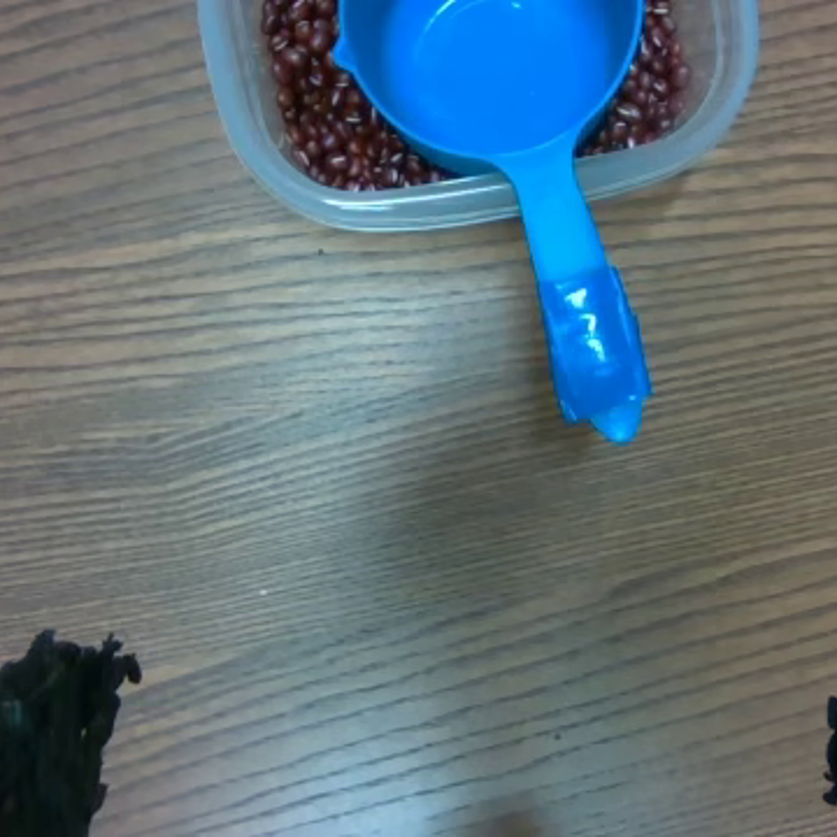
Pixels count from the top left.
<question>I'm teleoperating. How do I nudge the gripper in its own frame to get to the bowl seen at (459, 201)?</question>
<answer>9mm left, 37mm up, 154mm forward</answer>
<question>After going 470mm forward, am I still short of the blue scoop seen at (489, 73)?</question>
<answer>Nope</answer>
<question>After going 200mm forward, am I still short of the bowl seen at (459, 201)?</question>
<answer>Nope</answer>
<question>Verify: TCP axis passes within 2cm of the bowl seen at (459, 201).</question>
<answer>Nope</answer>
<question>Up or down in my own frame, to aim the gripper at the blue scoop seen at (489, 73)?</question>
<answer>Up</answer>
